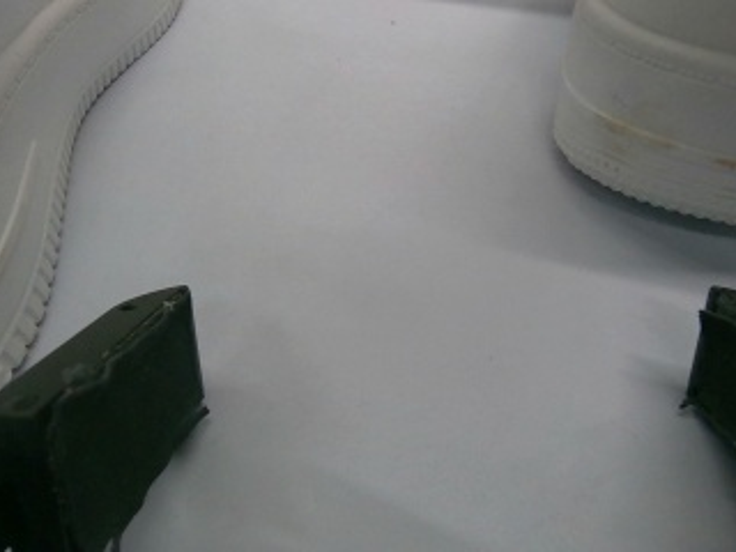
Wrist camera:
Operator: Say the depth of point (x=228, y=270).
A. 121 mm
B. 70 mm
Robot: A
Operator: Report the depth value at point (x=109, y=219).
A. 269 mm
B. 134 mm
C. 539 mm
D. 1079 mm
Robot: B
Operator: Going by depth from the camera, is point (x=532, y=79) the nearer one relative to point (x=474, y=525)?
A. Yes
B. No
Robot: B
